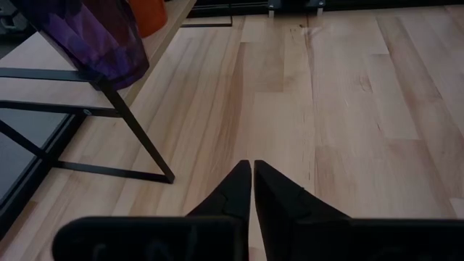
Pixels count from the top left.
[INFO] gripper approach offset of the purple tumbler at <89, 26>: 9.6 centimeters
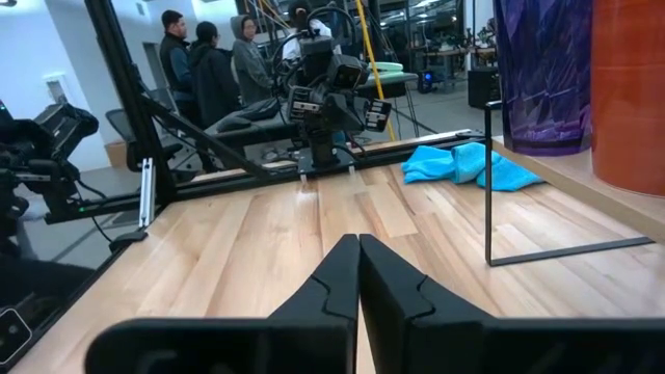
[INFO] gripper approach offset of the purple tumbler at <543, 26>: 15.5 centimeters
